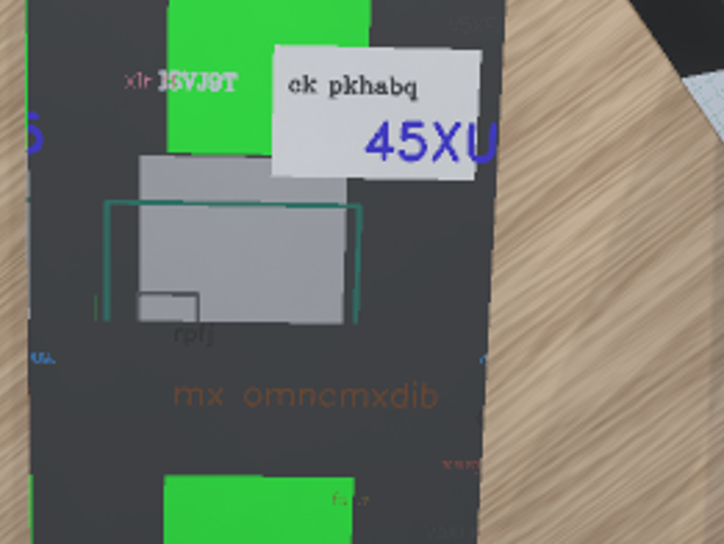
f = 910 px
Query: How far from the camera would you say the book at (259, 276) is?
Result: Looks like 12.6 inches.
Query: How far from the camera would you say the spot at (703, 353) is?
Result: Looks like 14.6 inches.
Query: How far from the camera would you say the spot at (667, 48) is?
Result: Looks like 15.6 inches.
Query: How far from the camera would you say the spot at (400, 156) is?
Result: Looks like 12.8 inches.
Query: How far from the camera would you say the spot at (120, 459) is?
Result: Looks like 12.6 inches.
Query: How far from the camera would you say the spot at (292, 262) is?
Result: Looks like 12.7 inches.
